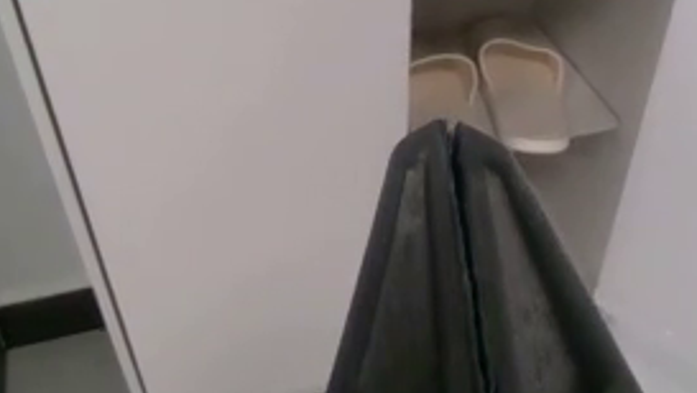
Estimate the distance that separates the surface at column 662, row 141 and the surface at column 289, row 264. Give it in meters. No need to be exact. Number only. 0.32
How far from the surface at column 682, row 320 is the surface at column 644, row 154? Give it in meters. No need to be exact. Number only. 0.17
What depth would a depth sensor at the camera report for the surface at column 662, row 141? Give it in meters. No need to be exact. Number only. 0.67
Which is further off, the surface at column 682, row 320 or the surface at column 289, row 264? surface at column 682, row 320
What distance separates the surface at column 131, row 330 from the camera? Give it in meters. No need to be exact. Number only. 0.65
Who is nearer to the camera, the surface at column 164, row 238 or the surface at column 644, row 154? surface at column 164, row 238
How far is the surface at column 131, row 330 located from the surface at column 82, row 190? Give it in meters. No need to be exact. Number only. 0.15
